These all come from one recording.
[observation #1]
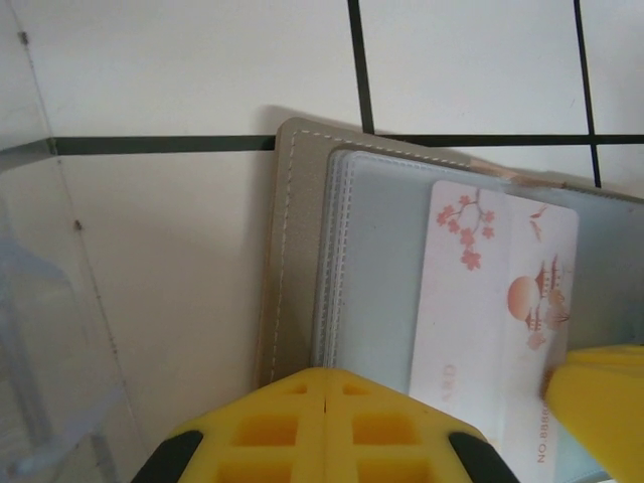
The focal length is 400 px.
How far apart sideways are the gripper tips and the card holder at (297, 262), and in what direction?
left: 7 mm
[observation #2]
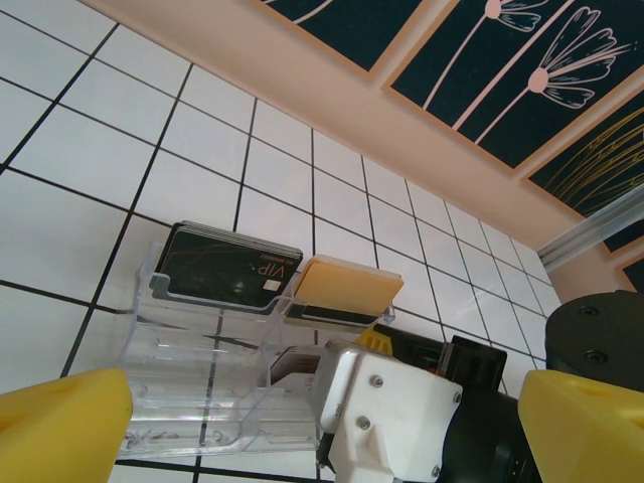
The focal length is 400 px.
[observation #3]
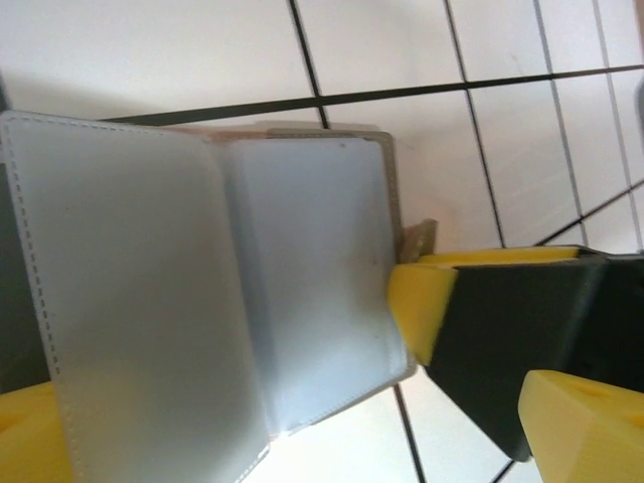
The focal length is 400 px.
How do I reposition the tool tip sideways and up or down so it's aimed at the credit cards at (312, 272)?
left: 4 mm, up: 3 mm
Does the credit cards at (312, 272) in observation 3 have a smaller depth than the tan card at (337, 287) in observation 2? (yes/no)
yes
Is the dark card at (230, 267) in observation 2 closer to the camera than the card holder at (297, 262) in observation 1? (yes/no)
no
